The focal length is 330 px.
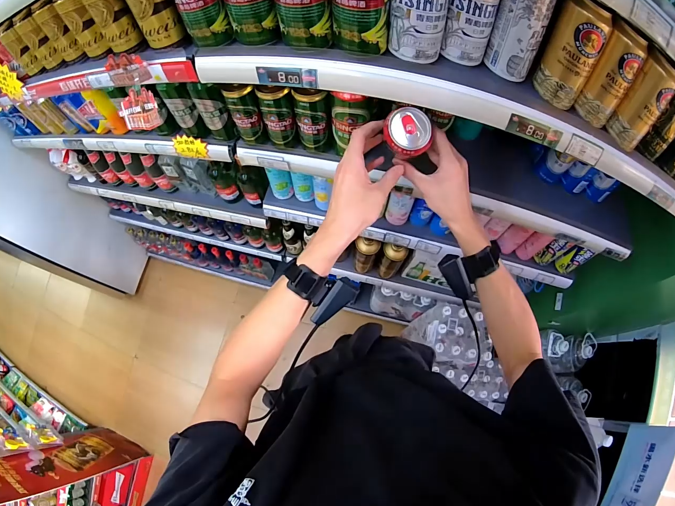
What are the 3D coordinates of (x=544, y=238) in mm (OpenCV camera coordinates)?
(495, -33, 658)

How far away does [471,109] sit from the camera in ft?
1.160

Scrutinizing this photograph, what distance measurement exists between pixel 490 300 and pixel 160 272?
1.803 metres

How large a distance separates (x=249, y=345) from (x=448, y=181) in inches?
13.52

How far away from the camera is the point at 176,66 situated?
14.48 inches

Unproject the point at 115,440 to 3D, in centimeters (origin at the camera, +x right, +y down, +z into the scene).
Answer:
(-110.8, 101.5, 121.0)

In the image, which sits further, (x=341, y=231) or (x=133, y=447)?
(x=133, y=447)

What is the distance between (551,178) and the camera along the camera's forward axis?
539 mm

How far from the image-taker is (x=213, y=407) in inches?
13.30

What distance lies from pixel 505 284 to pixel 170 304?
1726 millimetres

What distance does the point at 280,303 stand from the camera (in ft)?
1.306

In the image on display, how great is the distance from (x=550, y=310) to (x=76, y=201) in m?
1.960

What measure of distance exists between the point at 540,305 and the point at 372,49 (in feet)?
3.851

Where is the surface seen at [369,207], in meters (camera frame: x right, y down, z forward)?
(0.040, -0.055, 0.404)

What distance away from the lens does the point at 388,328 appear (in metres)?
1.681

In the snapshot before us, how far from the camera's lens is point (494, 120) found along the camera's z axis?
0.351 m

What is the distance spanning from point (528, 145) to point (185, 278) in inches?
67.11

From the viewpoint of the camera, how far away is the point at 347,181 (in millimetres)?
404

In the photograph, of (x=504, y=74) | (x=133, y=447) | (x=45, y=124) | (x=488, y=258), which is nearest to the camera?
(x=504, y=74)

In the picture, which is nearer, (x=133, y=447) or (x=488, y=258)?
(x=488, y=258)

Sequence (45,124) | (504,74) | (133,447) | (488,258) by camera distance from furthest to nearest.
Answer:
(133,447)
(45,124)
(488,258)
(504,74)

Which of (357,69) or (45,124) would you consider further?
(45,124)

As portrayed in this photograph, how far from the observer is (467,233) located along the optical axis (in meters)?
0.447
